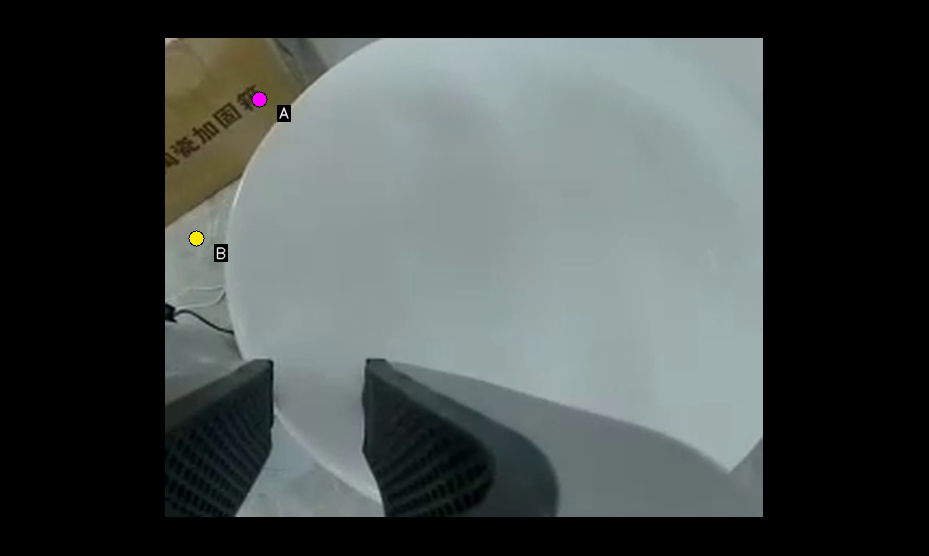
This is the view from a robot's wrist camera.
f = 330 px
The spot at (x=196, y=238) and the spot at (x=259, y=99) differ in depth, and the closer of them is the spot at (x=259, y=99).
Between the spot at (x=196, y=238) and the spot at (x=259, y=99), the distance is 44.0cm.
